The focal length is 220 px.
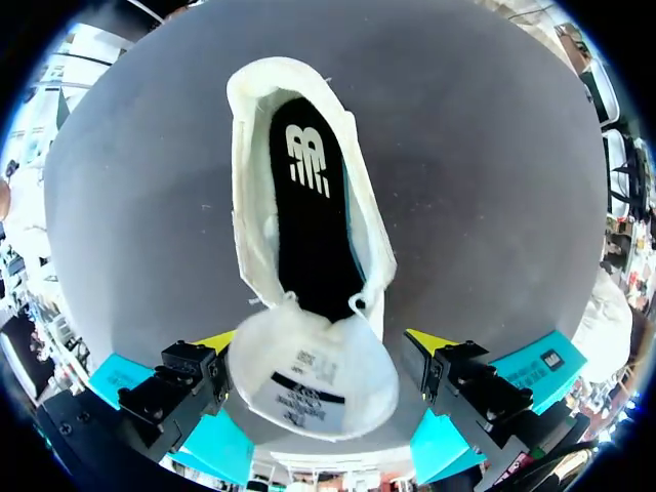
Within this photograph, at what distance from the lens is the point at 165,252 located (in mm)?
221

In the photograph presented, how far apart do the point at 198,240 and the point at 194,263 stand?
0.102 feet

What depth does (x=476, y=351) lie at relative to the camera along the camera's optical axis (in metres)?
0.064

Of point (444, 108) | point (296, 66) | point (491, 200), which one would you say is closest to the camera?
point (296, 66)

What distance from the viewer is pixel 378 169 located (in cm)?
19.0

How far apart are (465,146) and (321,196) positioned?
16.9 cm

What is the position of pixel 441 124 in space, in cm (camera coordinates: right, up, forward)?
(11.8, 13.0, 17.2)

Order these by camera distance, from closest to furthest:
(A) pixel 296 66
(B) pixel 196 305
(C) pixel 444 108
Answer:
(A) pixel 296 66 < (C) pixel 444 108 < (B) pixel 196 305

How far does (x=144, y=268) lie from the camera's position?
0.229 meters

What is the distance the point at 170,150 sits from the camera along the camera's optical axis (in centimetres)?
18.3

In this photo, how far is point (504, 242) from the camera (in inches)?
8.11

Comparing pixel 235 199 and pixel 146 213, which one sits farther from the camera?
pixel 146 213

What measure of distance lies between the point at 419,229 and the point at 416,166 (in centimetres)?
6.3

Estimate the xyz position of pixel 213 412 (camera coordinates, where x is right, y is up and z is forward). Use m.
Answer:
(-0.044, -0.064, 0.059)

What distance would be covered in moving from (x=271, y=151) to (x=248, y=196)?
0.055 metres

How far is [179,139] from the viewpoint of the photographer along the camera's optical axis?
0.180m

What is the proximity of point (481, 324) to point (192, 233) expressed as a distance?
0.398m

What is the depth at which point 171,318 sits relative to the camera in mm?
251

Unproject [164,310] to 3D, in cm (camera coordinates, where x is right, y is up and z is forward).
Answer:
(-23.9, -8.7, 24.8)

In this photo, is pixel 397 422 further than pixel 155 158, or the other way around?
pixel 397 422

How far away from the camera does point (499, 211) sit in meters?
0.195

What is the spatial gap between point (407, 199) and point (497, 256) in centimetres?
15.0
